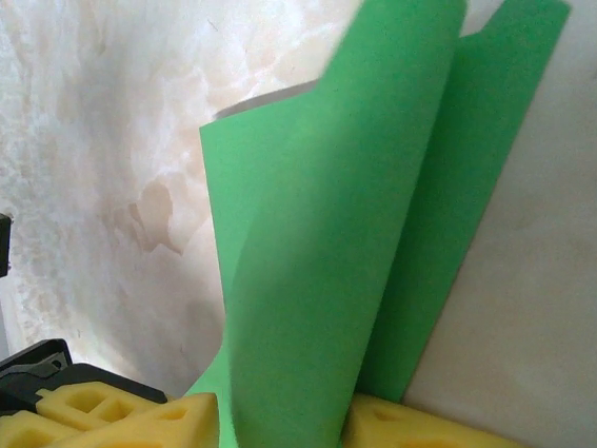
Question: How far must the end effector travel sideways and vertically to aim directly at the green paper at [500, 62] in cm?
Answer: right 3.2, up 7.2

